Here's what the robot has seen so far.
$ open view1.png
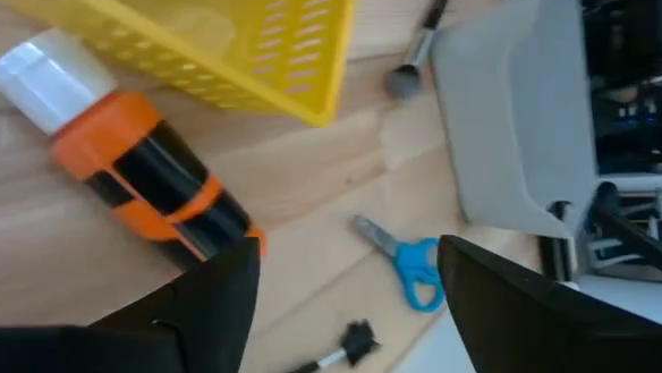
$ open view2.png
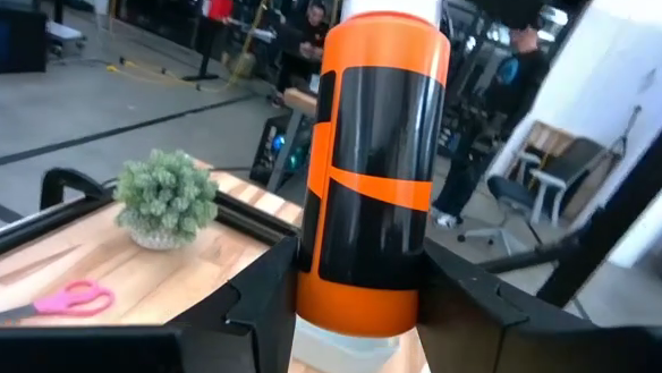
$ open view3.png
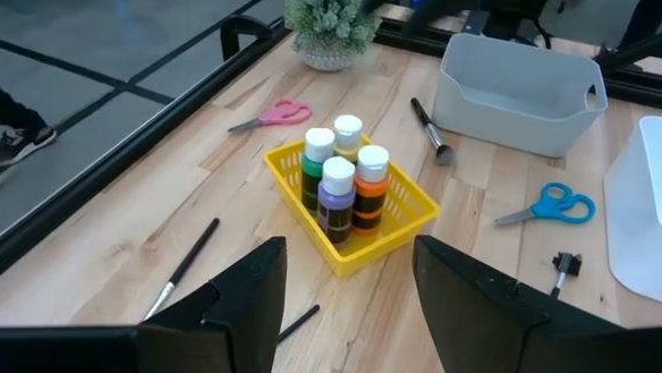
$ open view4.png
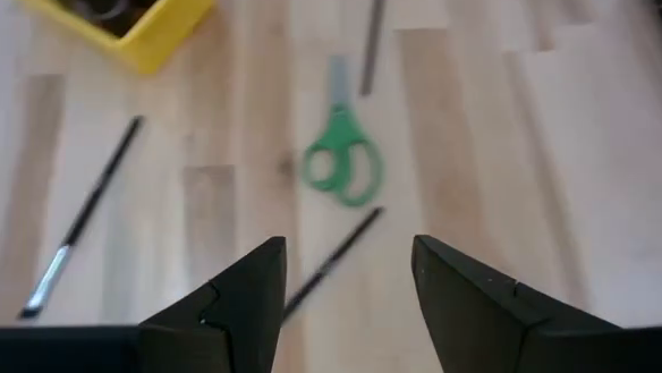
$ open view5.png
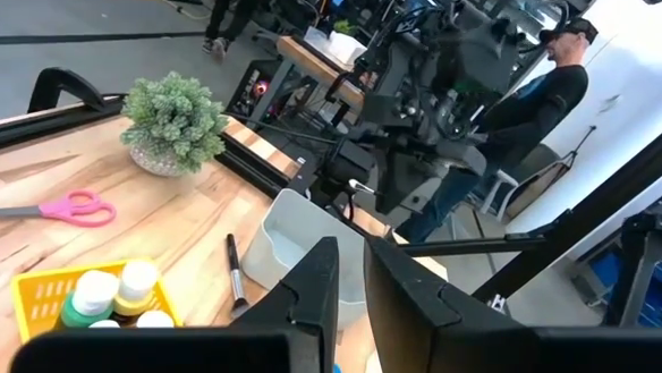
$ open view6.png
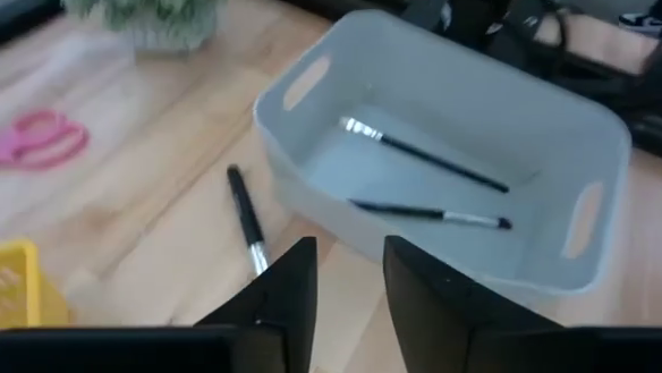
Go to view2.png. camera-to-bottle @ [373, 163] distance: 8.8 centimetres
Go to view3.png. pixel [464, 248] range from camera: 37.9 centimetres
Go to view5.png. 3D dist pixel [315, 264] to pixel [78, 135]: 57.0 centimetres
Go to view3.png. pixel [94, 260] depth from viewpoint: 35.1 centimetres
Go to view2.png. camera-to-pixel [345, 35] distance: 9.1 centimetres
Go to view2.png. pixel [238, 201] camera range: 72.9 centimetres
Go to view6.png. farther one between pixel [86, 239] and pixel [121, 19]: Pixel [121, 19]
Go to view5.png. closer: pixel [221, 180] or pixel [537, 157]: Pixel [221, 180]
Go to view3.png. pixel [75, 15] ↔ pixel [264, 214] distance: 331.7 centimetres
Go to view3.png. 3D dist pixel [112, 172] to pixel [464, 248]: 40.5 centimetres
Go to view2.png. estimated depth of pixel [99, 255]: 50.1 centimetres
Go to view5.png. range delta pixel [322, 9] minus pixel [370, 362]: 364.0 centimetres
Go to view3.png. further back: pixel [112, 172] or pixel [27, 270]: Pixel [112, 172]
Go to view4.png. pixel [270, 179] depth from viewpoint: 26.4 centimetres
